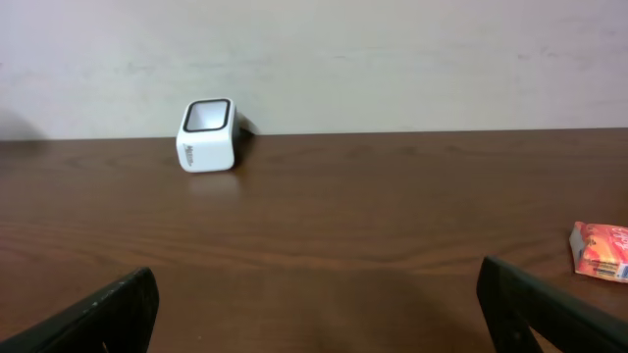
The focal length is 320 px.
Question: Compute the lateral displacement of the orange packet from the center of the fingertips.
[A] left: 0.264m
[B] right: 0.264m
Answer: B

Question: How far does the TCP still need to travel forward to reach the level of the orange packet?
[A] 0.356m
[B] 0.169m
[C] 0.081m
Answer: B

